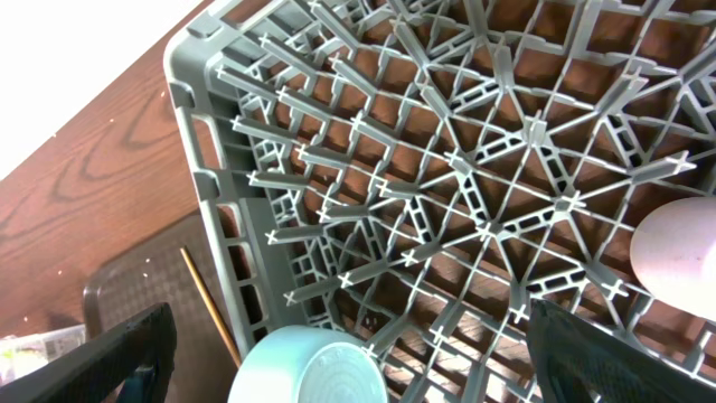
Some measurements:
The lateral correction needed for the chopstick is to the left.
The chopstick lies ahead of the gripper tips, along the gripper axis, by 27 cm.
